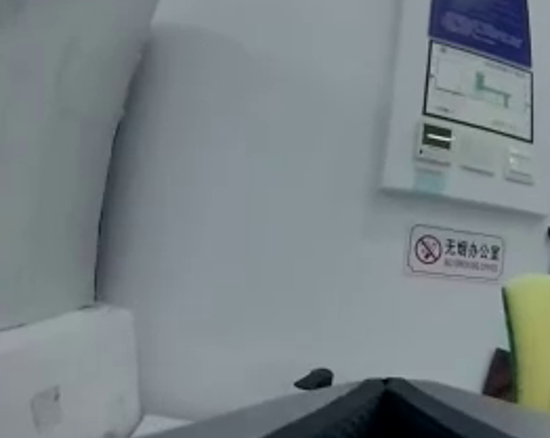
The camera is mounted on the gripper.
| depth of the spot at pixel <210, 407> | 0.656m |
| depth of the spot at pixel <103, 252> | 0.712m |
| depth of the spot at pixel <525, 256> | 0.594m |
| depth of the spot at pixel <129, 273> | 0.702m |
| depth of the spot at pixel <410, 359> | 0.623m |
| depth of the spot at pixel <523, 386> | 0.114m |
